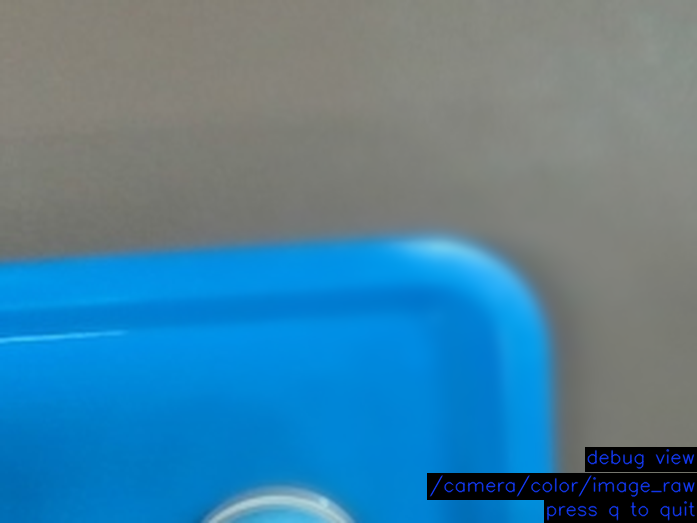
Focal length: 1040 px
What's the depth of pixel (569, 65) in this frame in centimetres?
34.6

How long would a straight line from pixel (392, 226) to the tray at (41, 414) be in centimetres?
13.1

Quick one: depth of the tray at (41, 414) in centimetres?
33.5

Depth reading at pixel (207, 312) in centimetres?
32.4

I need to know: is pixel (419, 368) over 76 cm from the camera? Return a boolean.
False

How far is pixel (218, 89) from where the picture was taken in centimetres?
34.0

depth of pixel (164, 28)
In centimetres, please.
34.0

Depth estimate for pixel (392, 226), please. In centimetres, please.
34.4

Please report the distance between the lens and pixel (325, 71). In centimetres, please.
34.2

